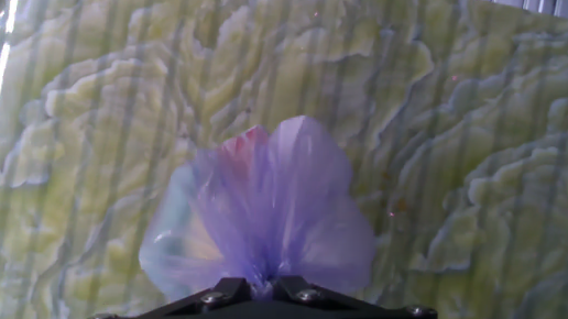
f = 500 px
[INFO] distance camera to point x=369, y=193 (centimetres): 60.5
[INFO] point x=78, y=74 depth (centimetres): 57.8
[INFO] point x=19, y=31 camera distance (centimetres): 57.1
